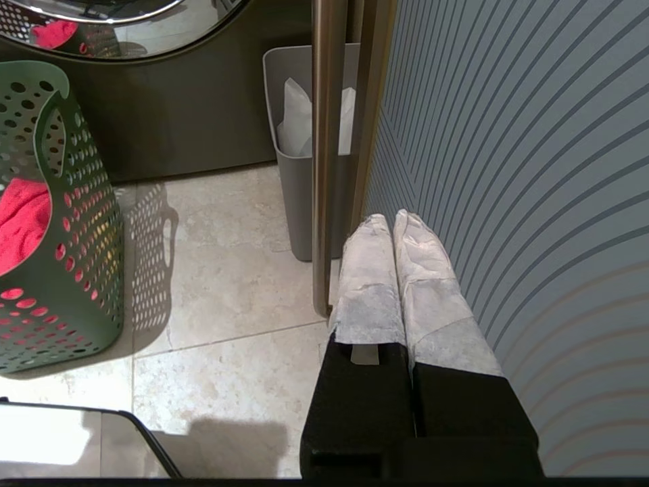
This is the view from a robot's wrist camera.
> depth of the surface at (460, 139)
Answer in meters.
approximately 0.288 m
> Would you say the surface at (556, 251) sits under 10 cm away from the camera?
nope
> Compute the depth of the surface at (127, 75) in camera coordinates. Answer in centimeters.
approximately 73.5 cm
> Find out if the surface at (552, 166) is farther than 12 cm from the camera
yep
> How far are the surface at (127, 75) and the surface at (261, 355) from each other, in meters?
approximately 0.513 m
